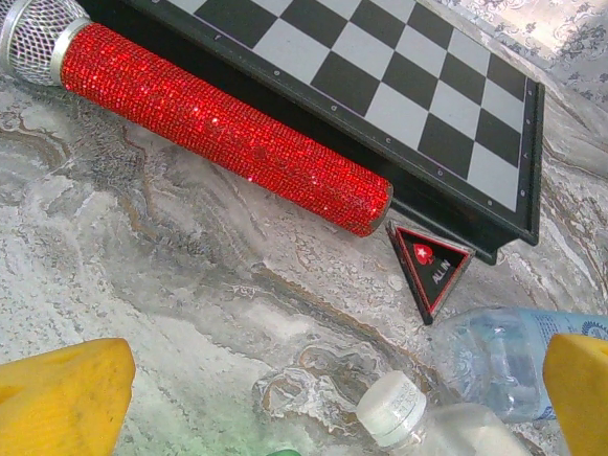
From the camera's view, which side of the red glitter microphone at (221, 127) faces away from the white-capped bottle at (409, 419), right or left, so a sideways reach there won't hit the white-capped bottle at (409, 419)? Return JSON.
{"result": "left"}
Which way, left or right, should a helper shove the red glitter microphone at (221, 127), as seen by the camera, so the gap between it and the gripper shrinks? Return JSON.
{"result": "right"}
Of the white-capped bottle at (409, 419) and the black triangular token at (430, 265), is the black triangular token at (430, 265) the one that isn't nearer the camera? Return JSON.
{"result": "yes"}
Moving the black triangular token at (430, 265) which way, left or right, would make it less off-centre in the picture? Return JSON.
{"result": "left"}
Sorting items by how far they are from the camera, closest first, does the white-capped bottle at (409, 419) come after the black triangular token at (430, 265)? Return JSON.
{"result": "no"}
If you read the image row by row starting at the top edge, which of the white-capped bottle at (409, 419) or the black triangular token at (430, 265) comes up first? Return JSON.
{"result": "the black triangular token"}
